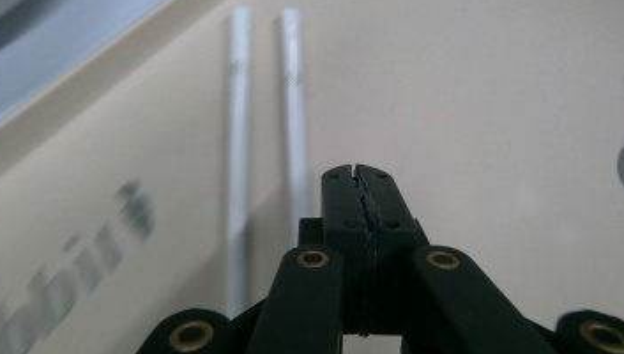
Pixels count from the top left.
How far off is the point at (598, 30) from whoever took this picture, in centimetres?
17.7 centimetres
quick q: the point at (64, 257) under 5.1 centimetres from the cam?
no
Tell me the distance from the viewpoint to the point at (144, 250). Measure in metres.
0.127 metres
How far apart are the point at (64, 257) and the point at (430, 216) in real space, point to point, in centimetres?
12.4 centimetres
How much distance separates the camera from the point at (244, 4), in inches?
6.5 inches
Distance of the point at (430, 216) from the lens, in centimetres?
13.8 centimetres
